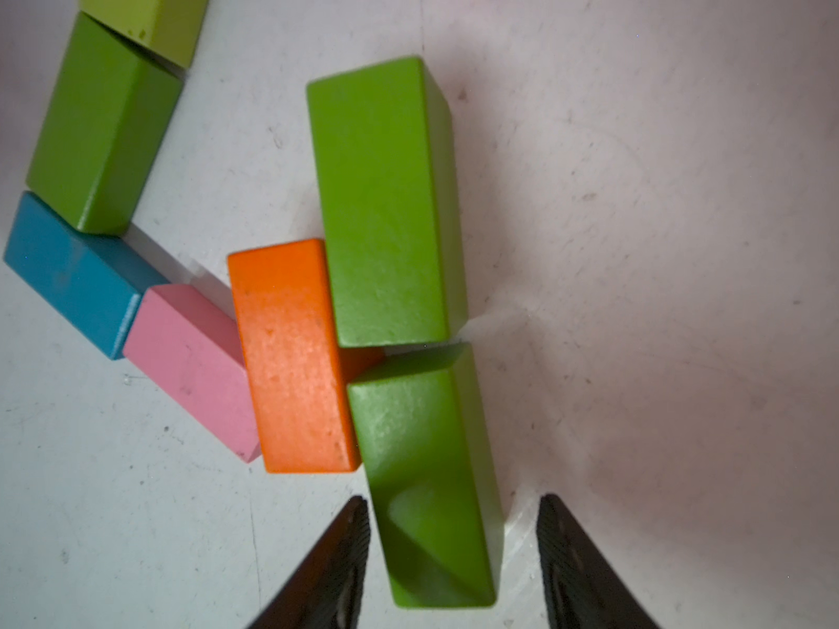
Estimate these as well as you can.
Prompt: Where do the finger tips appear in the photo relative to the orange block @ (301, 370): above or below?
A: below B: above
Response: A

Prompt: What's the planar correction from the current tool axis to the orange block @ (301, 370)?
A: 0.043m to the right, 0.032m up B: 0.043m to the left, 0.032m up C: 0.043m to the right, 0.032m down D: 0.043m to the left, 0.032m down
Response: B

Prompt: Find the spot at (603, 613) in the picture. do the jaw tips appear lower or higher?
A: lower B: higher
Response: B

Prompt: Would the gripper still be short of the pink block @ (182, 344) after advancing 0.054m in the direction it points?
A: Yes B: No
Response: B

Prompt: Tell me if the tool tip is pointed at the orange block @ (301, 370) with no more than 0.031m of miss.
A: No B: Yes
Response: A

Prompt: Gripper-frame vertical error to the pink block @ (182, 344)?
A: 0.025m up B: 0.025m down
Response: A

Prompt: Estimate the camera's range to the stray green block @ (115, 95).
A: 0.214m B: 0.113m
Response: B

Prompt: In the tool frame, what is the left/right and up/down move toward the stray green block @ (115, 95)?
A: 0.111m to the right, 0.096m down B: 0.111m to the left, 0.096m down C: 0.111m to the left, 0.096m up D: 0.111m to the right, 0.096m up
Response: C

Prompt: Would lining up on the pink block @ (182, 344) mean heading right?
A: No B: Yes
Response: A

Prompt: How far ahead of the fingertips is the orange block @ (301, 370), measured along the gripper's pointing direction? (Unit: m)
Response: 0.017m

